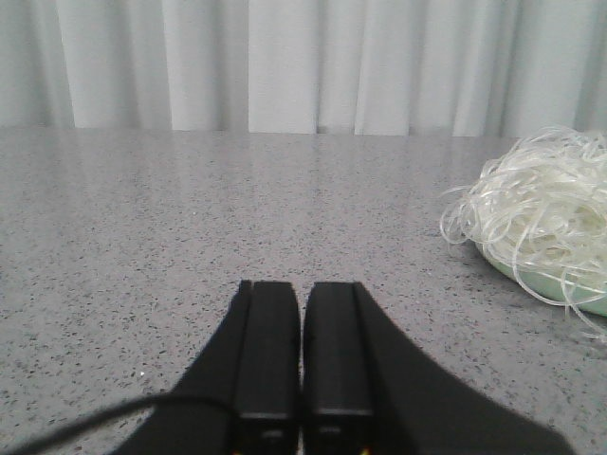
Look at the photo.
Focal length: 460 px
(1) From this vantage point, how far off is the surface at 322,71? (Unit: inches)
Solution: 27.3in.
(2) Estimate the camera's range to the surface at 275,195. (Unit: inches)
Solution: 18.3in.
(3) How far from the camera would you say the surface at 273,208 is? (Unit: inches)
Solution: 17.0in.
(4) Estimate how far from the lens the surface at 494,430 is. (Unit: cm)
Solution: 6.2cm.
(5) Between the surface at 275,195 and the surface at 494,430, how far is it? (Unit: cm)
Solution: 40.7cm.
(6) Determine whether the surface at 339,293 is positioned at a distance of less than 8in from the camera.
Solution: Yes.
